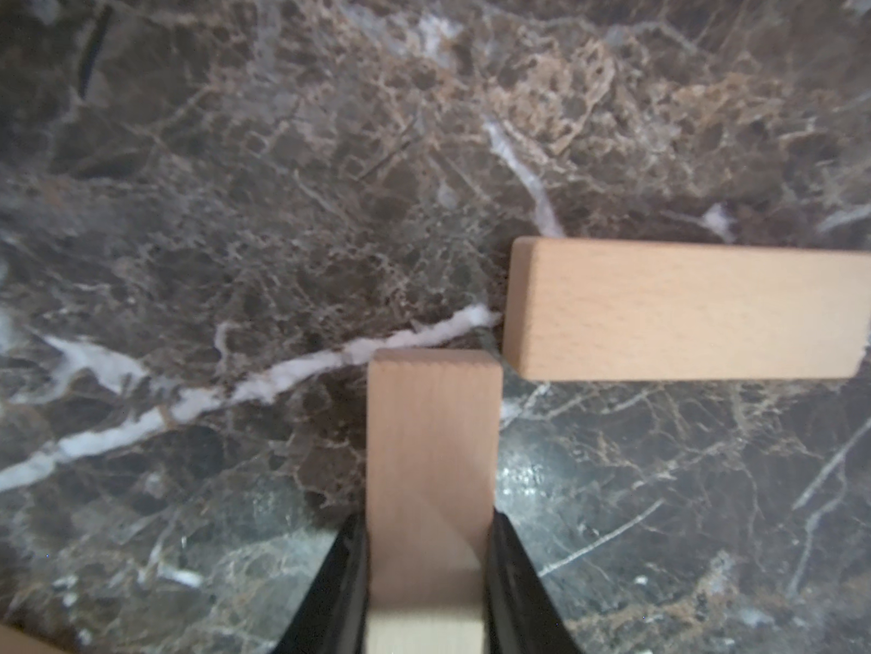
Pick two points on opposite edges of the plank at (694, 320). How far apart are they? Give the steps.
Physical size: about 2.9 cm
Endpoints: (692, 379), (697, 244)
Size in the image = sqrt((697 - 692)^2 + (379 - 244)^2) = 135 px
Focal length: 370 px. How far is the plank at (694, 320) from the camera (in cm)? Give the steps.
Distance from the camera = focal length * physical size / size in the image = 370 * 2.9 / 135 = 7.9 cm
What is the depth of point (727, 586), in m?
0.121
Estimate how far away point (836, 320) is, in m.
0.086
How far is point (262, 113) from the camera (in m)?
0.075
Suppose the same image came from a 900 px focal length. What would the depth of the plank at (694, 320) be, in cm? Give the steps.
Distance from the camera = focal length * physical size / size in the image = 900 * 2.9 / 135 = 19.3 cm
